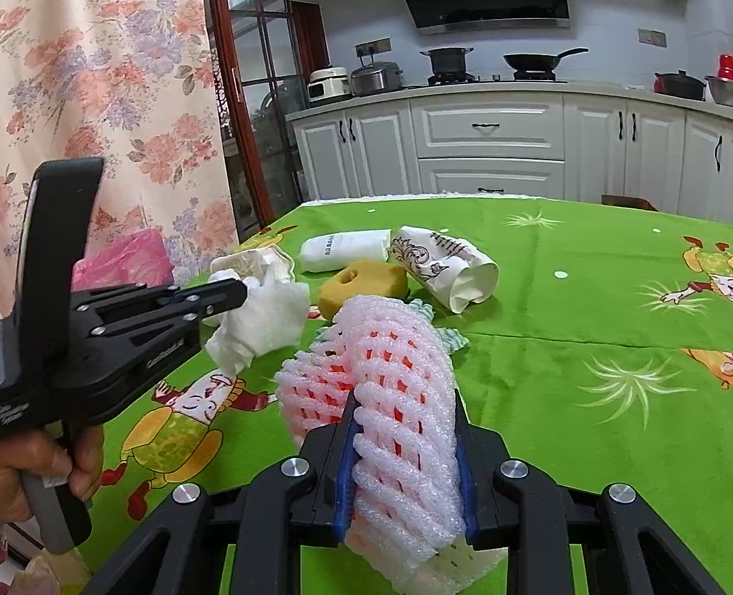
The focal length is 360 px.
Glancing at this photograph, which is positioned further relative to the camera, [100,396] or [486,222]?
[486,222]

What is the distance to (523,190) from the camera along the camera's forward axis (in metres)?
1.541

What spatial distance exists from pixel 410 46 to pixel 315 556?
2436 millimetres

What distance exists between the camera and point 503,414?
0.599 ft

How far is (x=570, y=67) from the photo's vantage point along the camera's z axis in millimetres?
1458

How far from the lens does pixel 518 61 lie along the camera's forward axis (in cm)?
138.4

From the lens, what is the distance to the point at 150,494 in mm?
181

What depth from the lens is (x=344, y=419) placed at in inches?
3.89

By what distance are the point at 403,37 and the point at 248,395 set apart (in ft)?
7.744

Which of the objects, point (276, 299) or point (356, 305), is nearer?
point (356, 305)

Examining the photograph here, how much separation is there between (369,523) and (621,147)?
67.57 inches

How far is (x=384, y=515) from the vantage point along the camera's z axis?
0.258ft

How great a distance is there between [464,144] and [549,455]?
167.4cm

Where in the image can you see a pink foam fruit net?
[392,394]

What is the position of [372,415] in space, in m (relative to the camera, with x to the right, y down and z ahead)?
(0.001, 0.033, 0.096)

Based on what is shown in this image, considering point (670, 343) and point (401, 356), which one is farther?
point (670, 343)

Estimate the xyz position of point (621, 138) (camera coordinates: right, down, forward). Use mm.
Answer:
(1086, -718, 1154)

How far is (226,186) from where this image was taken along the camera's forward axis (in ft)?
2.669
